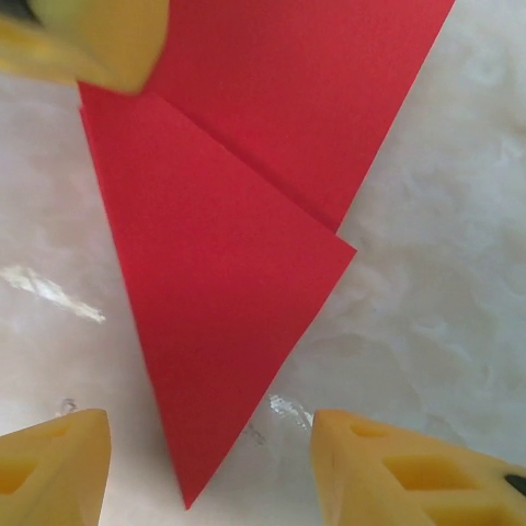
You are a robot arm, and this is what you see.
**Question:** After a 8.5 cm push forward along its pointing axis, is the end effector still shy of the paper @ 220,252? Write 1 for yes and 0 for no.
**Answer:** 0

